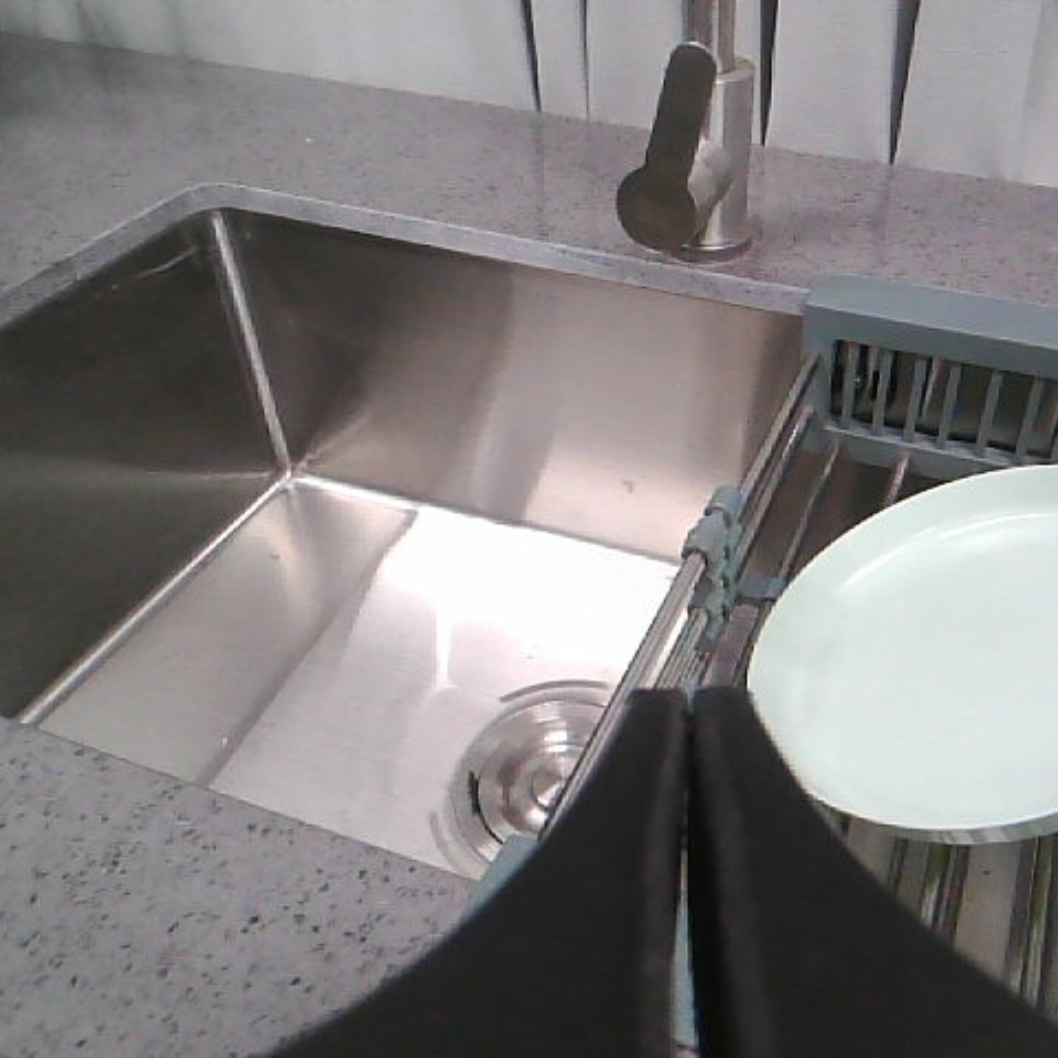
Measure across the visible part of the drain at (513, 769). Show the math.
Actual size ~ 9.5 cm
Endpoints: (472, 849), (553, 696)
Size in the image = sqrt((553 - 472)**2 + (849 - 696)**2) = 173 px
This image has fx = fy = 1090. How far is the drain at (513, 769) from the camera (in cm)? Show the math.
Depth = focal length * actual size / size in the image = 1090 * 9.5 / 173 = 59.9 cm
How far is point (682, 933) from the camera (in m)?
0.11
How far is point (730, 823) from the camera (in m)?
0.09
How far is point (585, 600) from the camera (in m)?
0.66
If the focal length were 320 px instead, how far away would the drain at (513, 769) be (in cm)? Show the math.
Depth = focal length * actual size / size in the image = 320 * 9.5 / 173 = 17.6 cm
